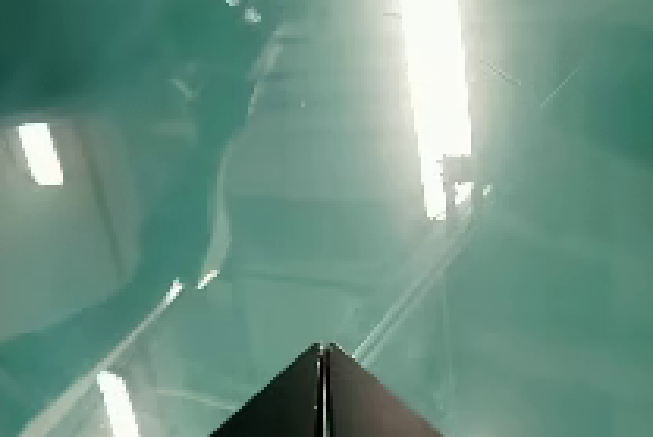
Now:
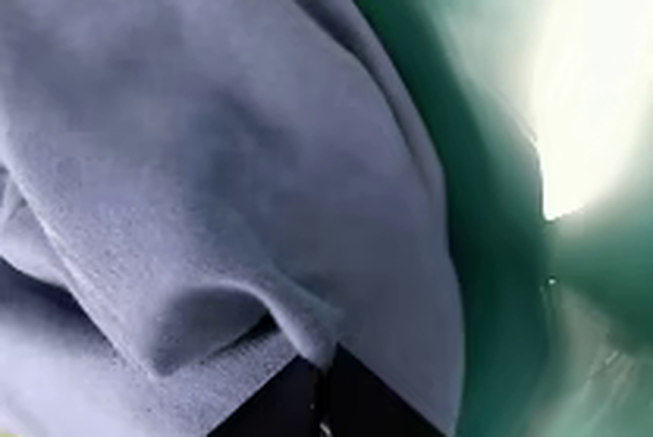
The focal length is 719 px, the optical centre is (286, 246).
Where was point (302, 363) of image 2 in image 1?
on the gripper
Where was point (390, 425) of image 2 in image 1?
on the gripper
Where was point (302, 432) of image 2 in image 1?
on the gripper
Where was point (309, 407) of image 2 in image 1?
on the gripper
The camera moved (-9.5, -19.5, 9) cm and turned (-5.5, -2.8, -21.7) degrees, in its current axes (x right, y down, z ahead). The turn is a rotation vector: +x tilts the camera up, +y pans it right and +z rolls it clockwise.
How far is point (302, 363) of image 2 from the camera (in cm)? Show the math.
In image 1: it moves with the camera, so can't triangulate
Depth ≈ 15.2 cm
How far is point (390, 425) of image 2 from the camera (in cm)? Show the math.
In image 1: it moves with the camera, so can't triangulate
Depth ≈ 12.0 cm
